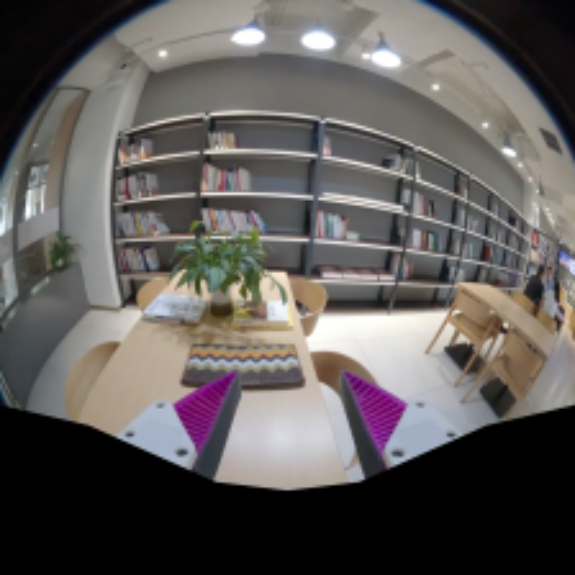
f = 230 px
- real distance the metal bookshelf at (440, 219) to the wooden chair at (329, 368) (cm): 273.7
